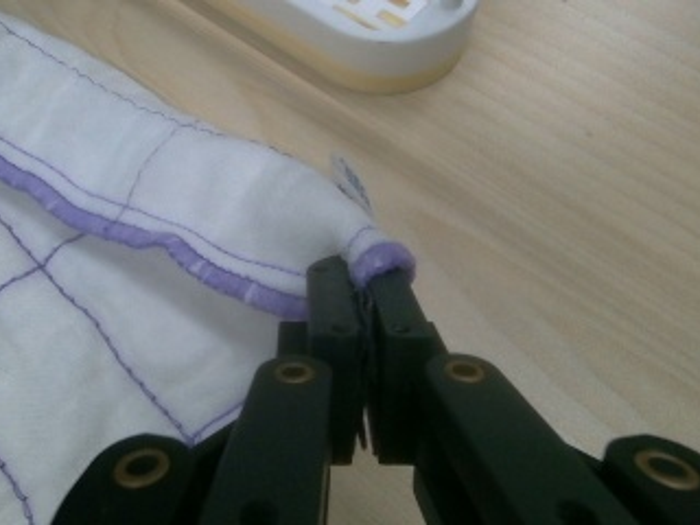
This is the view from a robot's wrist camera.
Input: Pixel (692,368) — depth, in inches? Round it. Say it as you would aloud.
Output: six inches
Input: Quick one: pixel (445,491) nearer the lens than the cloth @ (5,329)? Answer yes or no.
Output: yes
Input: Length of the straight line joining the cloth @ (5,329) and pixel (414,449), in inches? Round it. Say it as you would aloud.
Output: five inches
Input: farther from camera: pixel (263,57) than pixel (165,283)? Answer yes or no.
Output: yes
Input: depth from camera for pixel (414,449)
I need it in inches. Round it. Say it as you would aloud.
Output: three inches
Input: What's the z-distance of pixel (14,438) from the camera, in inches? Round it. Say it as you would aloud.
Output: five inches
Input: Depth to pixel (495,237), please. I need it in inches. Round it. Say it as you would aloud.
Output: six inches
